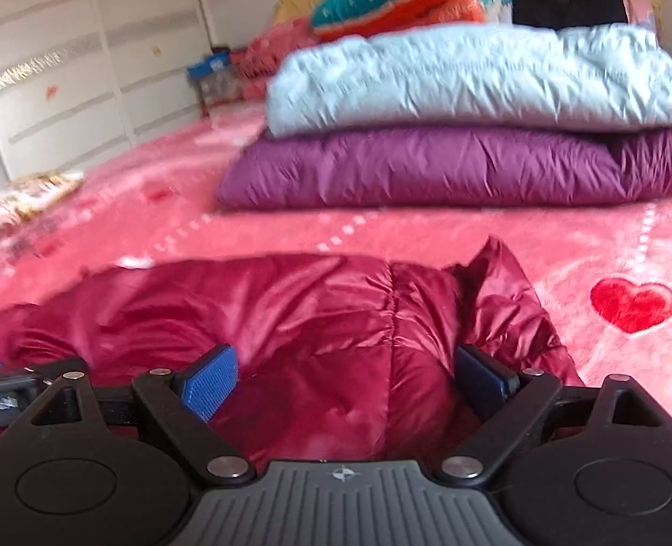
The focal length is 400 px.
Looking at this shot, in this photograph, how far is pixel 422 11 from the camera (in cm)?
84.7

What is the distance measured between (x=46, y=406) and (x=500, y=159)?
1.071 ft

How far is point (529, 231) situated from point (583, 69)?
0.167m

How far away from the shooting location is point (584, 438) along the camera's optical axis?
0.058m

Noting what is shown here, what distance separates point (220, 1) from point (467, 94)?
244.7 cm

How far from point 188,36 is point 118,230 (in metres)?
2.270

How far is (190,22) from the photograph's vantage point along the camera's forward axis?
2065mm

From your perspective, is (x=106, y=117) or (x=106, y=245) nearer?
(x=106, y=245)

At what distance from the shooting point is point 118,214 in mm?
558

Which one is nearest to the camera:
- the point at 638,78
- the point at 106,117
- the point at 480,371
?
the point at 480,371

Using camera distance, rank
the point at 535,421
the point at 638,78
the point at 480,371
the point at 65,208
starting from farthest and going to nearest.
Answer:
the point at 65,208, the point at 638,78, the point at 480,371, the point at 535,421

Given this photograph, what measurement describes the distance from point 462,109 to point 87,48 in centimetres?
234.0

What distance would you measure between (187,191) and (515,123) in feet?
1.433

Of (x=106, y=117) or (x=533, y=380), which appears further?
(x=106, y=117)

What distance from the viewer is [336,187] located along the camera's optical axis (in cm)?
35.6

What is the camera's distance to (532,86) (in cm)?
27.6

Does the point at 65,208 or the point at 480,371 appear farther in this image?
the point at 65,208

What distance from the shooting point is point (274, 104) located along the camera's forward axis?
390mm

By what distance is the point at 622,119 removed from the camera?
0.806 feet

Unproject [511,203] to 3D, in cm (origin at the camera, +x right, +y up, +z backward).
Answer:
(14.4, 5.7, -29.9)

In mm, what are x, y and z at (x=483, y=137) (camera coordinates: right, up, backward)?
(124, 115, -303)

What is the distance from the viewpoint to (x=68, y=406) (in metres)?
0.077

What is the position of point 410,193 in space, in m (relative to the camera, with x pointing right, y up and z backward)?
(0.063, 0.068, -0.327)
